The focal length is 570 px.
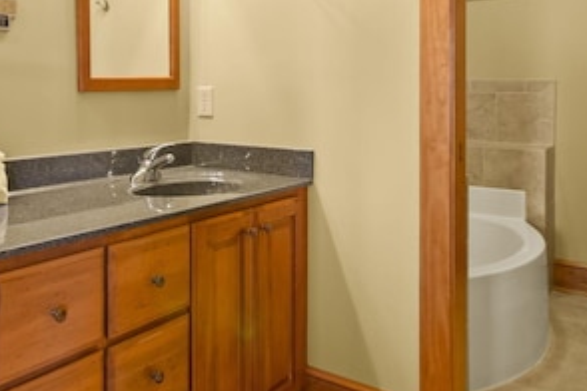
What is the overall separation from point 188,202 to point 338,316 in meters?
0.82

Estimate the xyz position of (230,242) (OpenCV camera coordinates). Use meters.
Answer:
(-0.20, 0.14, 1.77)

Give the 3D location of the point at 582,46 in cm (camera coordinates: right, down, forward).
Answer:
(163, -89, 368)

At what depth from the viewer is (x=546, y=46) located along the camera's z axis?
12.3ft

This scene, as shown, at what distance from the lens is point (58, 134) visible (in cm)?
183

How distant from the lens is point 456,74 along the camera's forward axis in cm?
189

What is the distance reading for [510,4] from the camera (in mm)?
3791

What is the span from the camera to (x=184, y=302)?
162 cm

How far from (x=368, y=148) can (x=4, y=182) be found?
1.20m

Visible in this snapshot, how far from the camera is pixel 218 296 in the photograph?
1753mm

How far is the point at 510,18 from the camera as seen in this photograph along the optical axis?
3.80 metres

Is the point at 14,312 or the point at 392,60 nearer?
the point at 14,312

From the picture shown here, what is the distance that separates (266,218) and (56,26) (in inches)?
37.2

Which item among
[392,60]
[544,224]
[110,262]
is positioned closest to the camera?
[110,262]

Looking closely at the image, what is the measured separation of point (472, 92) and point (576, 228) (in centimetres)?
97

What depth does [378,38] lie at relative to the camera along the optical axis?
1.99m

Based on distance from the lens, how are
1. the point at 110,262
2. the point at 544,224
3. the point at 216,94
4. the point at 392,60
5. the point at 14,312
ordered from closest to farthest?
the point at 14,312 → the point at 110,262 → the point at 392,60 → the point at 216,94 → the point at 544,224

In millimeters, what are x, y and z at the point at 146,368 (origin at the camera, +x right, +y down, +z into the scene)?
(-384, 438, 1513)

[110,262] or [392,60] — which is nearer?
[110,262]

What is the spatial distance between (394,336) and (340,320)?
7.4 inches

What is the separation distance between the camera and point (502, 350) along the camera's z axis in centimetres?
272

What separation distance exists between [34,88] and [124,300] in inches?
31.0

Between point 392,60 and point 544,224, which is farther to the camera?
point 544,224
